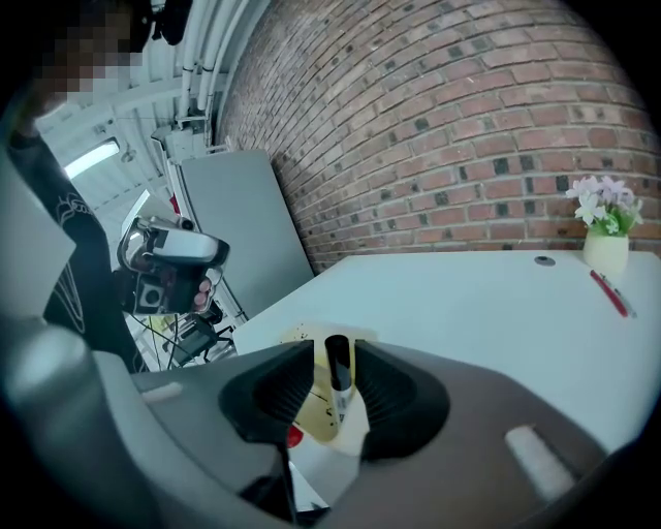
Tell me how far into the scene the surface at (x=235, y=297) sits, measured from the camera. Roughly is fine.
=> 27 in
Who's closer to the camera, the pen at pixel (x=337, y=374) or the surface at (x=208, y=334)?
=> The pen at pixel (x=337, y=374)
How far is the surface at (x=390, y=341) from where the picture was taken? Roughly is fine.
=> 10 in
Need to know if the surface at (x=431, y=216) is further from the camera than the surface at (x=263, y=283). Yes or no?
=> No
